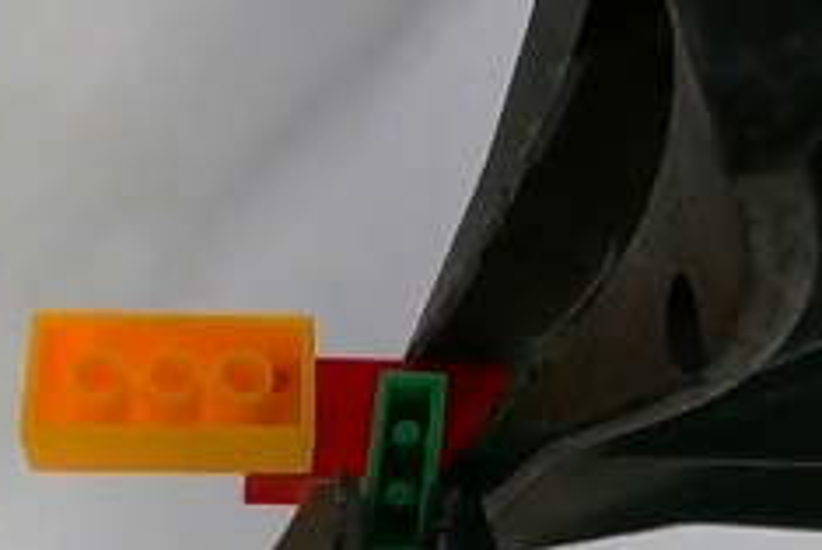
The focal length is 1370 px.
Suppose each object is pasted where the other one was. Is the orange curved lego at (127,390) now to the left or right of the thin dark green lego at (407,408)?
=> right
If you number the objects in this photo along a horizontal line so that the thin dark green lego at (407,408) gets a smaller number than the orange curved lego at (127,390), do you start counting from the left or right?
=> right
